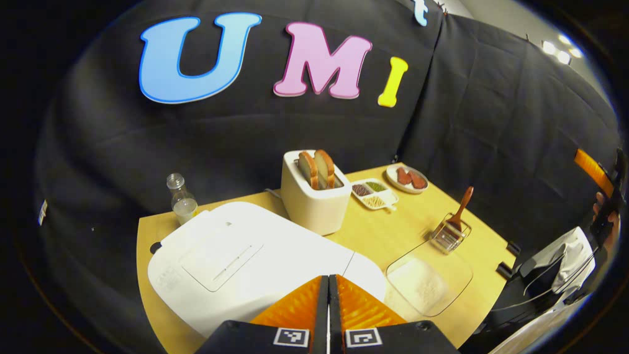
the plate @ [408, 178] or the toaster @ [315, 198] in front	the toaster
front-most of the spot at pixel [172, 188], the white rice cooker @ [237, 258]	the white rice cooker @ [237, 258]
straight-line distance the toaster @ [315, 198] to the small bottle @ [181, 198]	11.4 in
